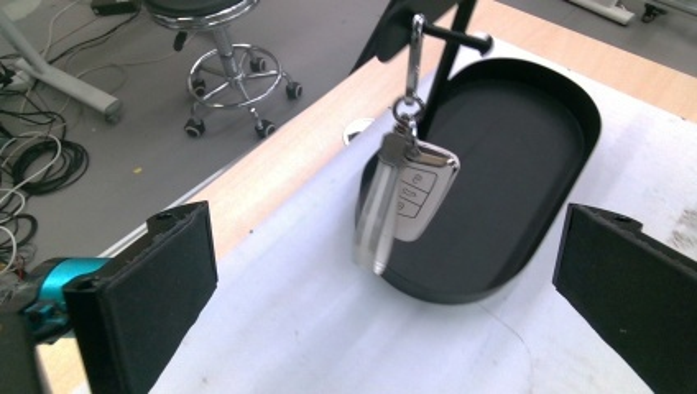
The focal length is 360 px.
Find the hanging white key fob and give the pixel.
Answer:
(408, 197)

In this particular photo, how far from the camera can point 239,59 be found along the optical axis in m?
1.371

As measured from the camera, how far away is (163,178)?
44.80 inches

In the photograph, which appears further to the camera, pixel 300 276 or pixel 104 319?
pixel 300 276

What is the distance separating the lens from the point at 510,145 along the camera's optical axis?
36.6 centimetres

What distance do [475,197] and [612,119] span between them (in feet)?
0.658

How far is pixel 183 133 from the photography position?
1235mm

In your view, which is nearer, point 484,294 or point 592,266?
point 592,266

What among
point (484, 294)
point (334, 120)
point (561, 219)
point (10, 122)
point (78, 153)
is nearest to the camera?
point (484, 294)

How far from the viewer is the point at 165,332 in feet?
0.231

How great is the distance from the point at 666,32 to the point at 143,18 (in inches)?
92.52

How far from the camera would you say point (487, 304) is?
0.280 meters

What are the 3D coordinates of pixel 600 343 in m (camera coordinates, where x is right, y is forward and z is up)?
(0.188, 0.264, -0.110)

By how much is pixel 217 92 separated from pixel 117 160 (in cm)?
40.5

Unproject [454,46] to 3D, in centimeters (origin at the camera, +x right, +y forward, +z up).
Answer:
(8.3, 27.8, 11.8)

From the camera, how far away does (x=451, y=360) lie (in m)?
0.258

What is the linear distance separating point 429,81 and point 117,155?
1.152m

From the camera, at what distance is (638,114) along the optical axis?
392 millimetres
